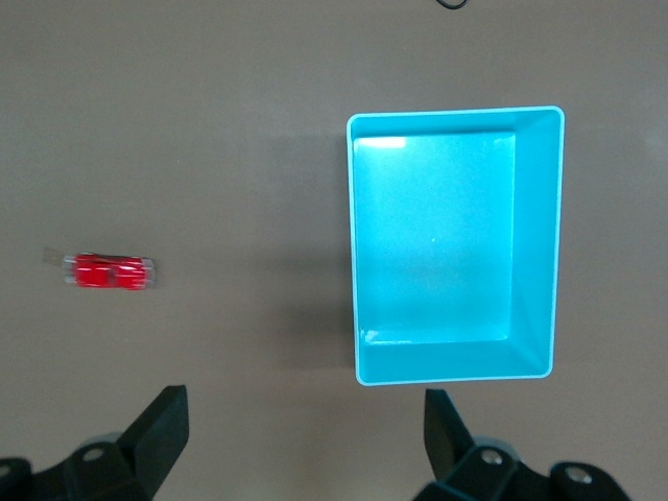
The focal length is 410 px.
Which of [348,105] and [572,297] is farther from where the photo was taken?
[572,297]

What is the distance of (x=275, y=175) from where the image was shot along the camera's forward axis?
21.64 inches

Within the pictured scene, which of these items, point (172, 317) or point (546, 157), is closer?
point (546, 157)

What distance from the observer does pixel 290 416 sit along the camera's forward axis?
604mm

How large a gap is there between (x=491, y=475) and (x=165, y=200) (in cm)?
54.8

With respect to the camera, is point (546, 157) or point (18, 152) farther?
point (18, 152)

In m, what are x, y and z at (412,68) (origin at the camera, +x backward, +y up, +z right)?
(-0.528, 0.241, 0.100)

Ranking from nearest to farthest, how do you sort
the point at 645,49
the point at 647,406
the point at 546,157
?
1. the point at 546,157
2. the point at 645,49
3. the point at 647,406

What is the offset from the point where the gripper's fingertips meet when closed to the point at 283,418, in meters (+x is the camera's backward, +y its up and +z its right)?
(-0.441, -0.189, -0.069)

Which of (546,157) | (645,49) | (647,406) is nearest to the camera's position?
(546,157)

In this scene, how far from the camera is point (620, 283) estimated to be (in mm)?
572

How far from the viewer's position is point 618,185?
550 millimetres

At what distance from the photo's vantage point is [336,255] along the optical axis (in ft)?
1.857

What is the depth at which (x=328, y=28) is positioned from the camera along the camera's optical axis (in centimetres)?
52.0

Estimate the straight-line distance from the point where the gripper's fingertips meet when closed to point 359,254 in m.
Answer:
0.406

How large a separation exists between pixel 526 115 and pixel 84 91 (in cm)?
56.1

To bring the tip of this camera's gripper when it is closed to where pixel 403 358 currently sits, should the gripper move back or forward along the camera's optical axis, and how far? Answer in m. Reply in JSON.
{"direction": "forward", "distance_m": 0.379}

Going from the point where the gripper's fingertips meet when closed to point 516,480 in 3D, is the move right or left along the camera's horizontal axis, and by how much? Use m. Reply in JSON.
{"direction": "right", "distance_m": 0.055}

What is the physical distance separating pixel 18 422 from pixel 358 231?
58.8 cm

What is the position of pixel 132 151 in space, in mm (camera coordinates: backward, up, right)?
(-545, 136, -278)

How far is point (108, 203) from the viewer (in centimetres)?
55.6

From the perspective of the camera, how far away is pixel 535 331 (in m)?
0.508

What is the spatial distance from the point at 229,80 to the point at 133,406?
1.615 ft

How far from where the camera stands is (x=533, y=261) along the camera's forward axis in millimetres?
507

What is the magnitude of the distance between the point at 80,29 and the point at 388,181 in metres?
0.448

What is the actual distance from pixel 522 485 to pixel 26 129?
67.9 centimetres

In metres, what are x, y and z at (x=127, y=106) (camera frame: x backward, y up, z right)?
(-0.536, 0.194, -0.279)
